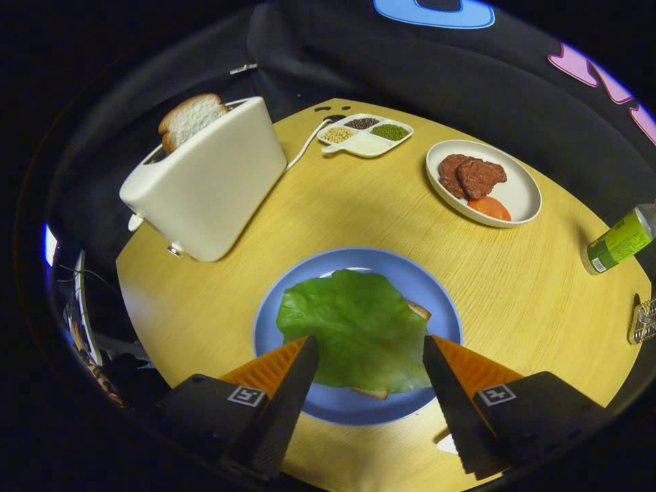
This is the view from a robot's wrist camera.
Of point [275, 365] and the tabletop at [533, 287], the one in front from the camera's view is point [275, 365].
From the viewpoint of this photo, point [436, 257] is 0.24 m away.
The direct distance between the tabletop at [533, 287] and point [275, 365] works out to 0.30 m.
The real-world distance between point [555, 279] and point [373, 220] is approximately 0.28 m.
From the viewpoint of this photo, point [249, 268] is 0.27 m away.
